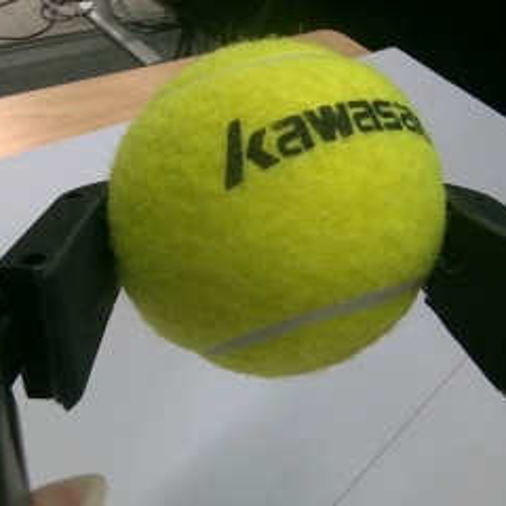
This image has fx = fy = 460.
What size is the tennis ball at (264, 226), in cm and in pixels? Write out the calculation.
Real span ≈ 6.3 cm
Opposite edges: (200, 355), (348, 59)
Apparent span = √((348 − 200)² + (355 − 59)²) = 331 px
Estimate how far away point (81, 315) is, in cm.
8.4
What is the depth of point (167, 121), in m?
0.082
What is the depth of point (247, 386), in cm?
24.5
